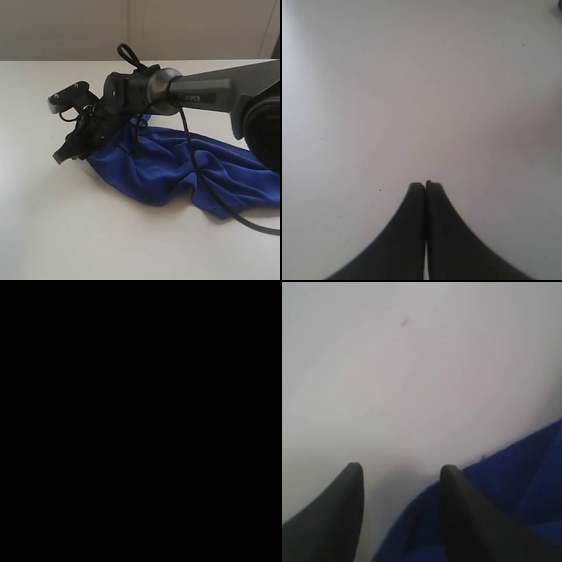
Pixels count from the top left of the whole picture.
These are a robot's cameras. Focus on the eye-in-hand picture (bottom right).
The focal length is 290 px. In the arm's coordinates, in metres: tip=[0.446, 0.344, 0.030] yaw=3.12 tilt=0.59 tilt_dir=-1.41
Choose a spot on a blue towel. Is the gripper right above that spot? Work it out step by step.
Blue towel: pixel (518, 498)
Going straight down, the gripper lands at: (402, 485)
Offset right in the picture ≈ 0.051 m
Offset up in the picture ≈ -0.005 m
Picture right, in the arm's axes = (cos(yaw), sin(yaw)) = (cos(3.12), sin(3.12)) = (-1.000, 0.022)
Picture up, in the arm's axes = (-sin(yaw), cos(yaw)) = (-0.022, -1.000)
Move = offset right × picture right + offset up × picture up = 0.051 × (-1.000, 0.022) + (-0.005) × (-0.022, -1.000) = (-0.051, 0.006) m
New position = tip + move = (0.446, 0.344) + (-0.051, 0.006) = (0.395, 0.350) m
Distance to move = √((-0.051)² + 0.006²) = 0.051 m
Lined up (within 0.02 m)? 0.051 ≥ 0.02, so no
